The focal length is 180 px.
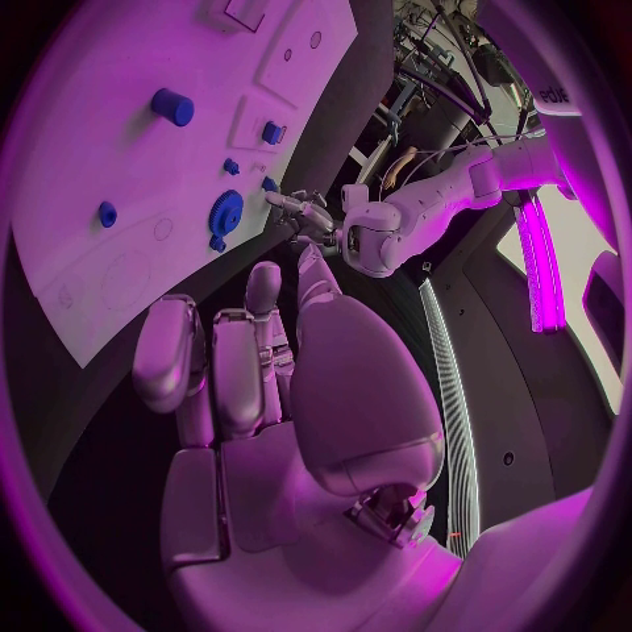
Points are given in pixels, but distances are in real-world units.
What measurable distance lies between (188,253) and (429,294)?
9.657ft

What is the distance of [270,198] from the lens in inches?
11.31

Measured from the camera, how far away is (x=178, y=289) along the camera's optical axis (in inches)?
9.00

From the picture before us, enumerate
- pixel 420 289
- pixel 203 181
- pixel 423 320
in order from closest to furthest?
1. pixel 203 181
2. pixel 423 320
3. pixel 420 289

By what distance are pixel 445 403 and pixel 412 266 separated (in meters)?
1.836

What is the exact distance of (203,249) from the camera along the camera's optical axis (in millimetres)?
235

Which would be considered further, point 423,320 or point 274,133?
point 423,320

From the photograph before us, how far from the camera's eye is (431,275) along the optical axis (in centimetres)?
252.5

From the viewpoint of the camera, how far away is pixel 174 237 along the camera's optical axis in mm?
167

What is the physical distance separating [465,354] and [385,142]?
5.754ft

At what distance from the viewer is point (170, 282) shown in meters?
0.202

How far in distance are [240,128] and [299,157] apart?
20.6 centimetres

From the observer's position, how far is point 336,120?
1.057ft

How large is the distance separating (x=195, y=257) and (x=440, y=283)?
2963mm

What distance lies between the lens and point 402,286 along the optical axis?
7.103 feet

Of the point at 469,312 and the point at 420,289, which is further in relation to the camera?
the point at 420,289

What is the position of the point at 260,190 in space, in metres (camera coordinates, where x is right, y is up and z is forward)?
(-0.089, 0.178, 0.277)

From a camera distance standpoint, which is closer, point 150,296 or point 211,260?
point 150,296

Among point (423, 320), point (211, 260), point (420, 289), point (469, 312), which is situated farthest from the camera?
point (420, 289)

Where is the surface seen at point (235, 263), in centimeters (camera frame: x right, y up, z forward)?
(-17.2, 9.4, 37.5)

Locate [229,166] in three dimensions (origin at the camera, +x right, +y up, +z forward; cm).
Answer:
(-9.8, 14.4, 17.2)

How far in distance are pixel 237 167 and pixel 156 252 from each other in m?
0.125

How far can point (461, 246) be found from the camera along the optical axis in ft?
6.962
